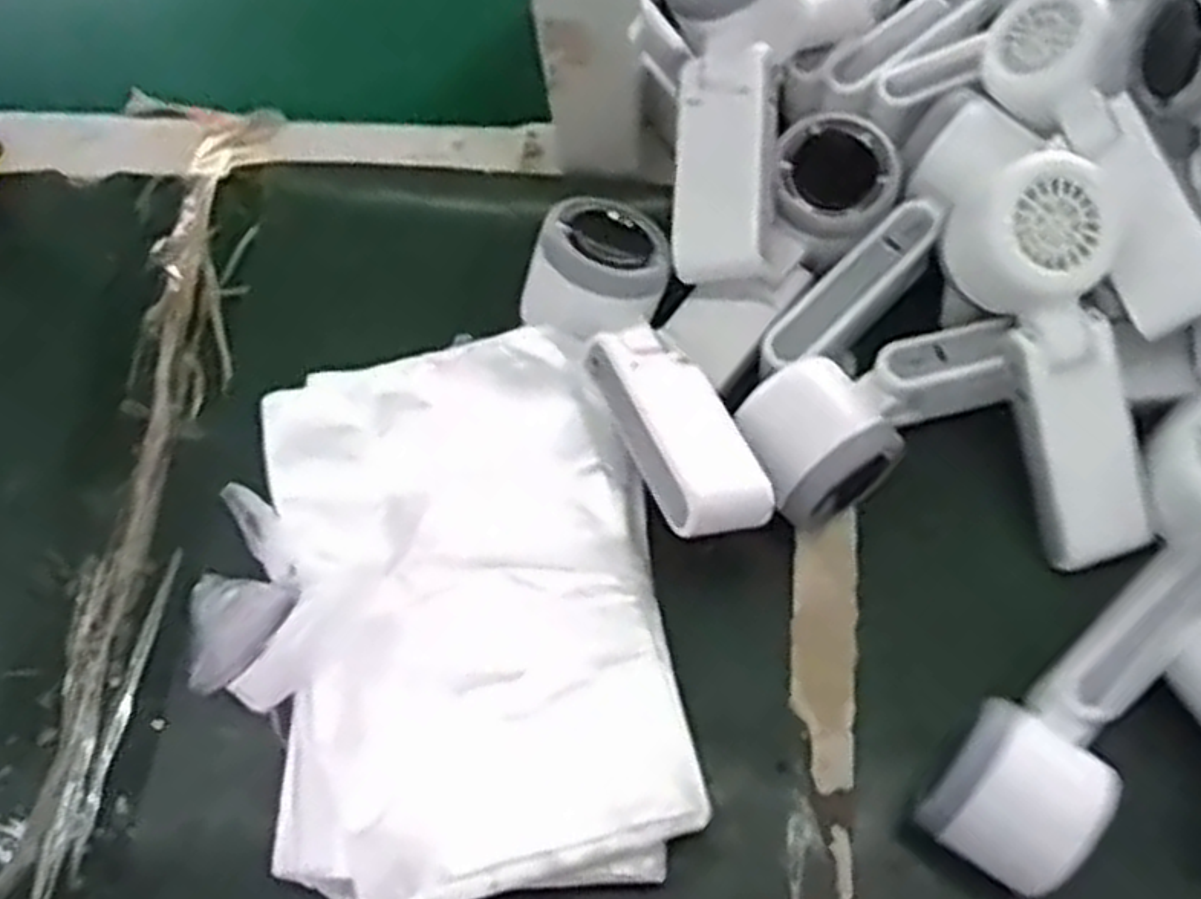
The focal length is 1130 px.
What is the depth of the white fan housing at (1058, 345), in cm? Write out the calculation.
Edge pixels: (1004, 164), (1143, 547)
Real size ≈ 17.1 cm
Apparent size = √((1143 − 1004)² + (547 − 164)²) = 407 px
Distance = focal length × real size ÷ apparent size = 1130 × 17.1 ÷ 407 = 47.5 cm
